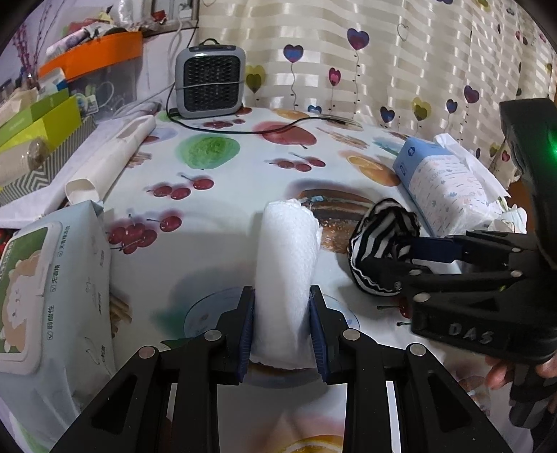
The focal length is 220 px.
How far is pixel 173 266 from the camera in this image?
143mm

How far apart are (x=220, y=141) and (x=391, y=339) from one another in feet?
0.96

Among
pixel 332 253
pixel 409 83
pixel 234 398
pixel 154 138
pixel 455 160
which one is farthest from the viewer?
pixel 409 83

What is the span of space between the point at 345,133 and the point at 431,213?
0.23 meters

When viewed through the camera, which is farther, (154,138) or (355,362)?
(154,138)

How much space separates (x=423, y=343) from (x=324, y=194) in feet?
0.54

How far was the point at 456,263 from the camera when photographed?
17.5 centimetres

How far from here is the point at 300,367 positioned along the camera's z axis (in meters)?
0.10

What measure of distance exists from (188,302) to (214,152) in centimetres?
19.0

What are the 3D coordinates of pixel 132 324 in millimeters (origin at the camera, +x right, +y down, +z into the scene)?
(-93, 61, 109)

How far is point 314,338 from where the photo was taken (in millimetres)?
90

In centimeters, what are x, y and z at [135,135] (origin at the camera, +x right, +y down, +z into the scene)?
(-19.1, -12.4, 23.6)

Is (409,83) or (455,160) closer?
(455,160)

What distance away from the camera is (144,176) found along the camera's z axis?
0.21 metres

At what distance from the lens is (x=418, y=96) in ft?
1.58

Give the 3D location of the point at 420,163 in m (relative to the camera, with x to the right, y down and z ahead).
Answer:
(0.166, -0.076, 0.215)

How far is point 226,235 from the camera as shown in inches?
6.61

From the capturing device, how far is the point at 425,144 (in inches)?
8.85

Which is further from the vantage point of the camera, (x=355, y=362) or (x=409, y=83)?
(x=409, y=83)

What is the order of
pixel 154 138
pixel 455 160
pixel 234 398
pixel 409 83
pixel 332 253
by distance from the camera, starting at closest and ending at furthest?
1. pixel 234 398
2. pixel 332 253
3. pixel 455 160
4. pixel 154 138
5. pixel 409 83

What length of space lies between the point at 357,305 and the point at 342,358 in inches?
3.10

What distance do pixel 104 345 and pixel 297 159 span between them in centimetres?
26.2

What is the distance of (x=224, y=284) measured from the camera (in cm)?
13.9
